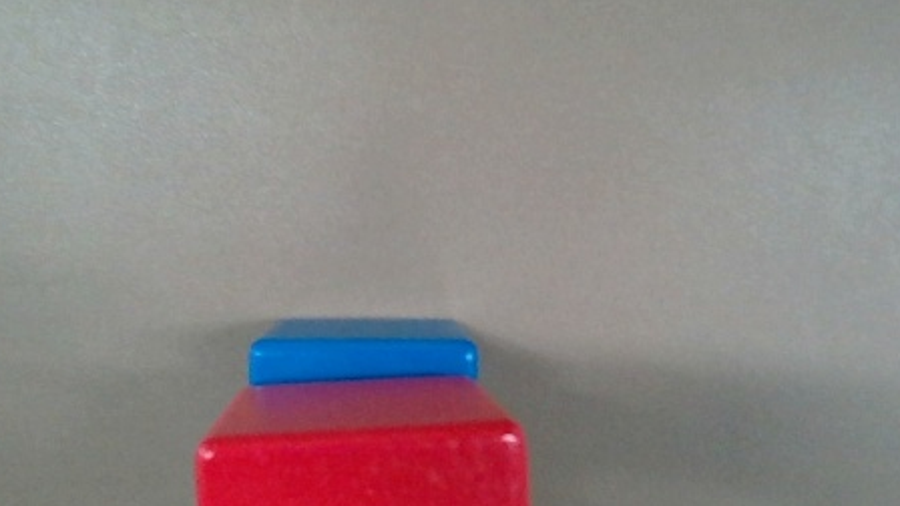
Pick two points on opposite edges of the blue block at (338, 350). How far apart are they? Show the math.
Physical span ≈ 4.9 cm
Edge pixels: (249, 354), (476, 345)
Span in pixels = sqrt((476 - 249)^2 + (354 - 345)^2) = 227 px
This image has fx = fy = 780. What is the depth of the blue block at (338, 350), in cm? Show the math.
Depth = focal length * physical span / span in pixels = 780 * 4.9 / 227 = 16.8 cm
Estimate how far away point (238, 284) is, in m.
0.21
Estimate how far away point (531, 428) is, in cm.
22.0
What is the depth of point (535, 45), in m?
0.21
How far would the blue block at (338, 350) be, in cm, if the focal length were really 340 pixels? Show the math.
Depth = focal length * physical span / span in pixels = 340 * 4.9 / 227 = 7.3 cm
